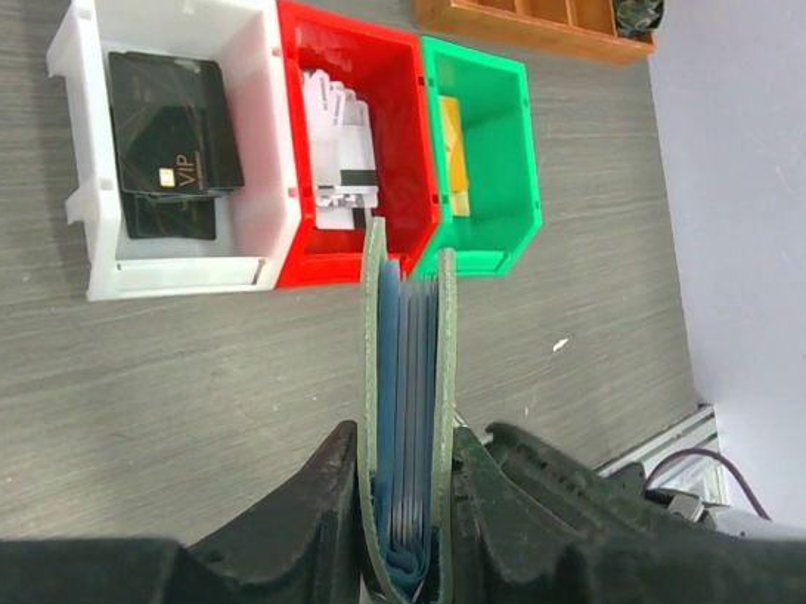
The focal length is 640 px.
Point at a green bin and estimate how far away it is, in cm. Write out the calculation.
Pixel: (473, 76)
Edges: (477, 275), (484, 54)
Apparent span = √((484 - 477)² + (275 - 54)²) = 221 px
Actual span ≈ 18.3 cm
Distance = focal length · actual span / apparent span = 640 · 18.3 / 221 = 53.0 cm
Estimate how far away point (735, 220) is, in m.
0.817
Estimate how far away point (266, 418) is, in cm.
47.2
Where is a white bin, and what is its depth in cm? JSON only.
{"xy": [204, 28], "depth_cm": 39.9}
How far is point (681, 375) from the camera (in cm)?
86.8
